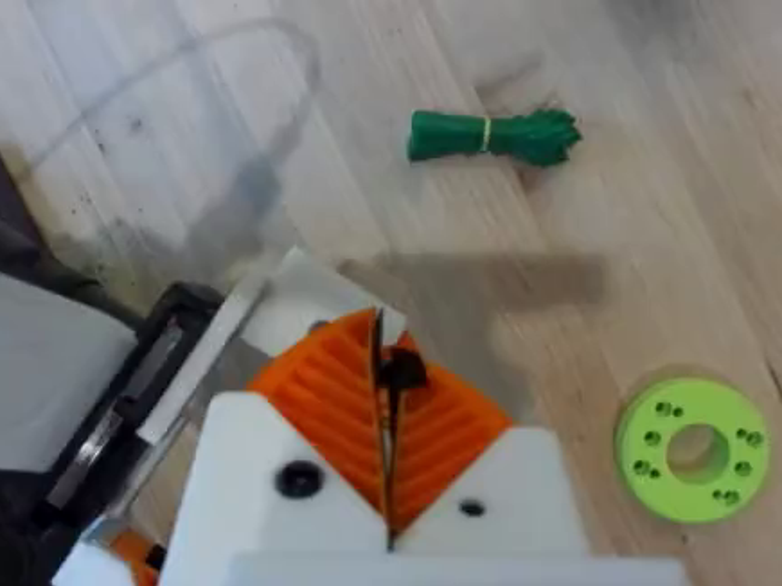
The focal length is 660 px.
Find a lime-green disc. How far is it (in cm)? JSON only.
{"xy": [698, 493], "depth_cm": 39.7}
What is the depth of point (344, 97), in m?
0.409
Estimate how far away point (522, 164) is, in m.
0.407
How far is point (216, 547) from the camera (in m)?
0.124
